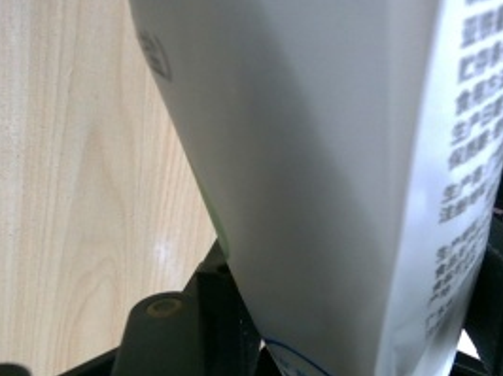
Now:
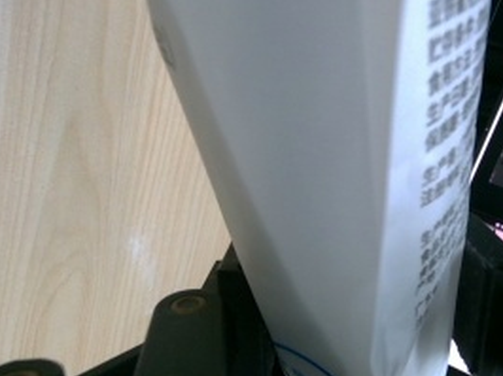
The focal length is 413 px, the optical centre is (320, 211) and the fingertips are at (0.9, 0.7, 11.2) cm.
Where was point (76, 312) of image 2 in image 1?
[107, 320]
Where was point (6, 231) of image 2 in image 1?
[35, 242]
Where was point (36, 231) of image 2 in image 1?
[64, 241]
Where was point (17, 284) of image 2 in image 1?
[49, 294]
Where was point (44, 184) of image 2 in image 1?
[70, 194]
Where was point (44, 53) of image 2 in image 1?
[63, 63]
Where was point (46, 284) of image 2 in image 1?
[76, 293]
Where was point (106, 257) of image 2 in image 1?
[134, 265]
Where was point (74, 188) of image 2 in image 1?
[99, 196]
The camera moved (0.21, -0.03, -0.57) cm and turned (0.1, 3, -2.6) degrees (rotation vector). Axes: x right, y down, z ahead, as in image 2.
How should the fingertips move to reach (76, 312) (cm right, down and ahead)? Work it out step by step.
Same point in image 1: (107, 320)
Lens distortion: small
Without the rotation = (107, 320) rotated by (-0.1, -3, 2.6) degrees = (74, 313)
Disparity in x = 74 − 76 = -2 px, too small to triangulate
Depth ≈ 24.7 cm
Right of the camera ≈ -14.8 cm
Down from the camera ≈ 6.2 cm
From the fingertips = (right, down, depth) − fingertips = (-14.8, 6.2, 24.7) − (0.9, 0.7, 11.2) = (-15.7, 5.5, 13.5) cm
Between the fingers? no
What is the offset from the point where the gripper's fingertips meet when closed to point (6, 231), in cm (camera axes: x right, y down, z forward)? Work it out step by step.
Same point in image 1: (35, 242)
Lens distortion: small
Without the rotation = (35, 242) rotated by (-0.1, -3, 2.6) degrees = (1, 230)
Disparity in x = 1 − 6 = -5 px, too small to triangulate
Depth ≈ 18.5 cm
Right of the camera ≈ -14.3 cm
Down from the camera ≈ 0.9 cm
From the fingertips = (right, down, depth) − fingertips = (-14.3, 0.9, 18.5) − (0.9, 0.7, 11.2) = (-15.2, 0.2, 7.3) cm
Between the fingers? no
